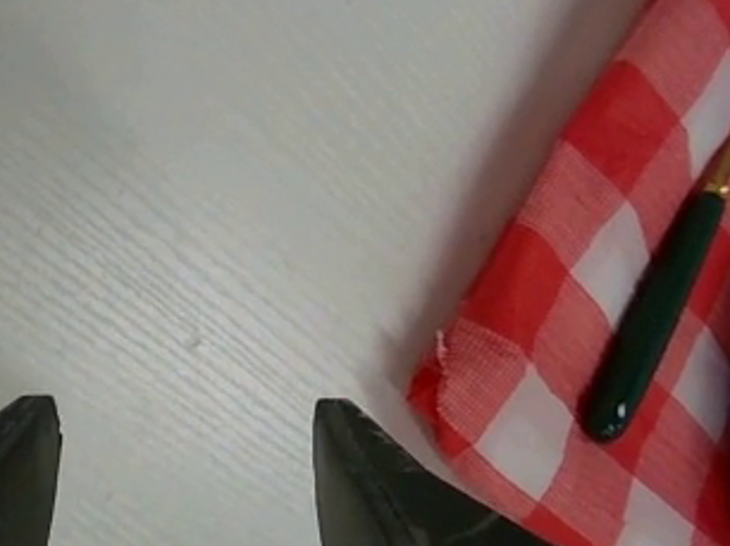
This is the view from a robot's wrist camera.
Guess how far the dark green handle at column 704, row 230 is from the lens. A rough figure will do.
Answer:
Roughly 11 inches
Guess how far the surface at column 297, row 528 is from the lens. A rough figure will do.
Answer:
Roughly 9 inches
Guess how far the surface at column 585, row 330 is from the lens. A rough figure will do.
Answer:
Roughly 10 inches
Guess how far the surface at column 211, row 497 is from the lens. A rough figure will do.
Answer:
Roughly 9 inches
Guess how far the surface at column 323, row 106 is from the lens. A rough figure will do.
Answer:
Roughly 10 inches
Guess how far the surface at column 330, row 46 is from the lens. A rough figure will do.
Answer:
Roughly 10 inches
